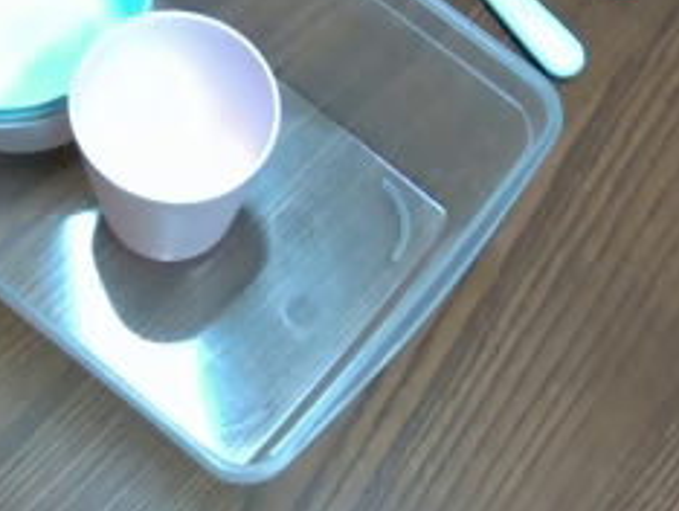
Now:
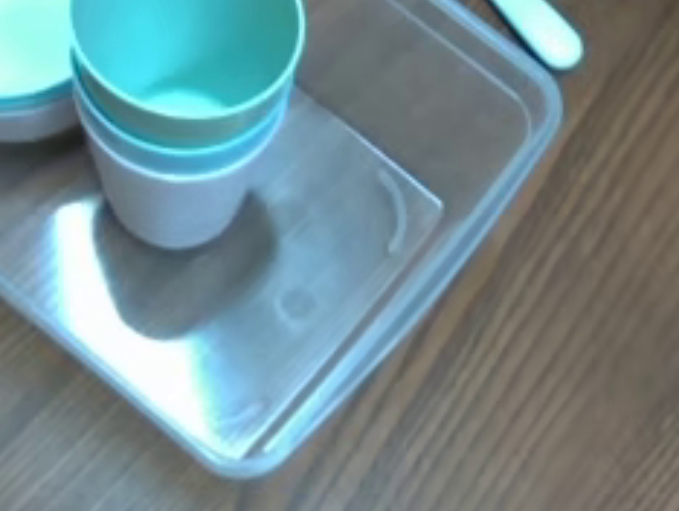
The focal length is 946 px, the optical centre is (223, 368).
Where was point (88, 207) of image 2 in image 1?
[92, 217]
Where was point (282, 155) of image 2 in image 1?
[286, 166]
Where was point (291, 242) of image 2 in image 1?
[295, 250]
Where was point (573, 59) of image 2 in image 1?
[574, 67]
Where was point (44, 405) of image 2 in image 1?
[51, 411]
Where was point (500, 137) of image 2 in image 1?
[502, 146]
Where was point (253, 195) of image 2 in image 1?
[247, 208]
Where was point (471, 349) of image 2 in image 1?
[475, 356]
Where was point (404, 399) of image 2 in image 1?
[408, 405]
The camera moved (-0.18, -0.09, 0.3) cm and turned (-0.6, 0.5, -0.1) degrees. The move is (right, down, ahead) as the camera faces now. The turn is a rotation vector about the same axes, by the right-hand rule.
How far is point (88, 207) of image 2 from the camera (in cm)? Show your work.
In image 1: (92, 217)
Lens distortion: small
Without the rotation = (92, 217) rotated by (0.6, -0.5, 0.1) degrees = (84, 206)
Disparity in x = 84 − 88 = -4 px, too small to triangulate
Depth by eye ≈ 41.5 cm
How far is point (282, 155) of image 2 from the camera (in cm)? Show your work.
In image 1: (286, 166)
Lens distortion: small
Without the rotation = (286, 166) rotated by (0.6, -0.5, 0.1) degrees = (278, 156)
Disparity in x = 278 − 282 = -4 px, too small to triangulate
Depth by eye ≈ 42.5 cm
